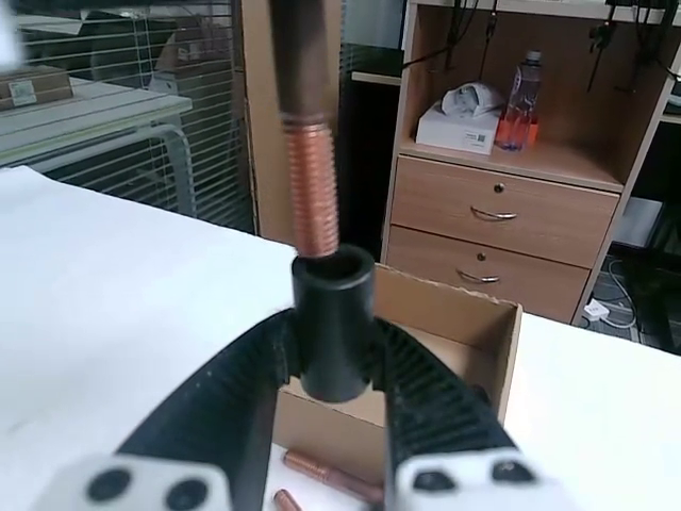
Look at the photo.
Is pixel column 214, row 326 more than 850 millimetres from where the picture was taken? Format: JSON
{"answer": false}

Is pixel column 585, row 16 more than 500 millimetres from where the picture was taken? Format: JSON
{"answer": true}

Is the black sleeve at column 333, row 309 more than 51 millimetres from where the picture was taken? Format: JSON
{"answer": true}

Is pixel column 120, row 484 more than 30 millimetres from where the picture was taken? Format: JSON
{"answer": true}

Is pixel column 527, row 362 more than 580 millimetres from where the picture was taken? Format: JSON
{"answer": false}

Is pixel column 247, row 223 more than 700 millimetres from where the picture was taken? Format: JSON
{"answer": true}

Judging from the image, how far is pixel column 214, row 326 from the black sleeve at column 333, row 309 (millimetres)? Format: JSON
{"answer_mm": 309}

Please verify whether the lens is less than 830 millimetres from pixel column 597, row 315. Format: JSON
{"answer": false}

